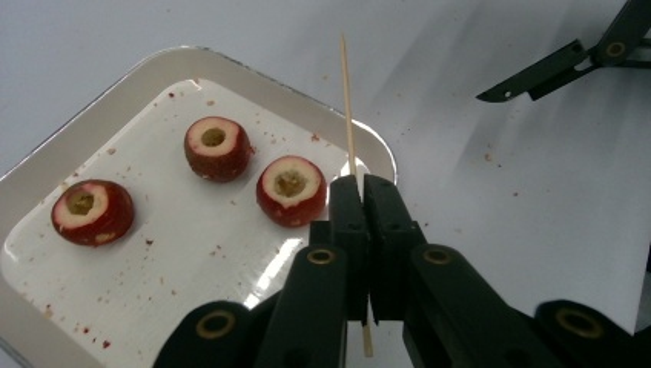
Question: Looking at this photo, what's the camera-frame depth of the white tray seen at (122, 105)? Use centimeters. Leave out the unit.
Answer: 17.3

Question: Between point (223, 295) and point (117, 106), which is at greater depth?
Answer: point (117, 106)

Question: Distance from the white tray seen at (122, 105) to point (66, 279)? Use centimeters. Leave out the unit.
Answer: 8.9

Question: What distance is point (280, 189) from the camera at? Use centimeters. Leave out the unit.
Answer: 14.4

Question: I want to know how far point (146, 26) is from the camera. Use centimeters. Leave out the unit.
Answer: 21.7

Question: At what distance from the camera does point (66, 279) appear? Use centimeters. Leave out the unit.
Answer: 14.2

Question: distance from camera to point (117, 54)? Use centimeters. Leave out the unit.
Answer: 20.5

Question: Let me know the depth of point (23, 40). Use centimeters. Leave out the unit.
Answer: 20.8

